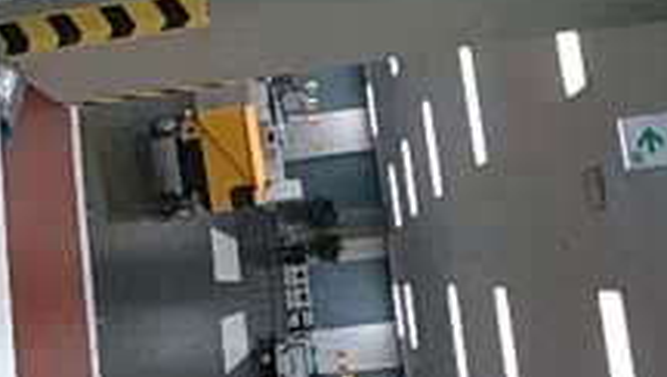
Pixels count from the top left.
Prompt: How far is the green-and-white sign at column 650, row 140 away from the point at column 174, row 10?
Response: Straight line: 7 feet.

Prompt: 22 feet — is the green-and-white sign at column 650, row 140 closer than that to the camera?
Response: yes

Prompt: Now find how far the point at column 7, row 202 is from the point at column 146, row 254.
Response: Around 6 feet, point to point.

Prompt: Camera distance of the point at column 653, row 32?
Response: The depth is 11 feet.

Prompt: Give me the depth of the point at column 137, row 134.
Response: Around 15 feet.

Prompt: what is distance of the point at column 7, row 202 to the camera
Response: Depth: 8 feet.

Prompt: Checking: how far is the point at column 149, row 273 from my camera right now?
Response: About 14 feet from the camera.

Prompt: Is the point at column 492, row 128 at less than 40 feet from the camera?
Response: yes

